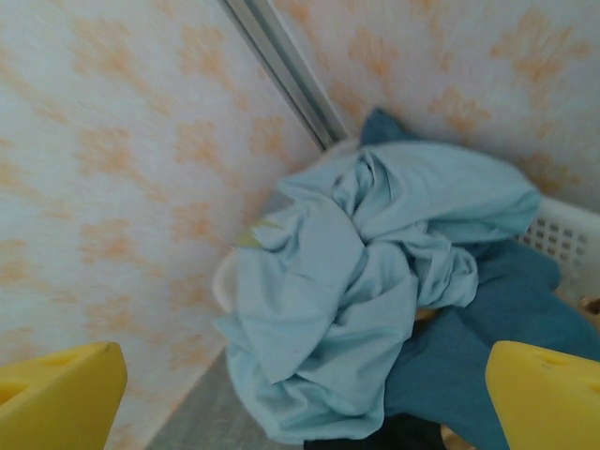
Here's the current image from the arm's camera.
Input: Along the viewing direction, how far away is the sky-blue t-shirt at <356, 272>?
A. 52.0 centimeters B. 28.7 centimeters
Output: B. 28.7 centimeters
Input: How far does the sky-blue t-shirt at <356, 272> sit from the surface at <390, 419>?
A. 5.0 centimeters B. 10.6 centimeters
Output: B. 10.6 centimeters
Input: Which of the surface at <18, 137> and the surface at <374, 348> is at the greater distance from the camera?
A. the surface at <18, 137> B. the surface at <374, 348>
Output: A. the surface at <18, 137>
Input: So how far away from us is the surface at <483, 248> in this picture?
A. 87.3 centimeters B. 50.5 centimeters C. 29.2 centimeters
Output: C. 29.2 centimeters
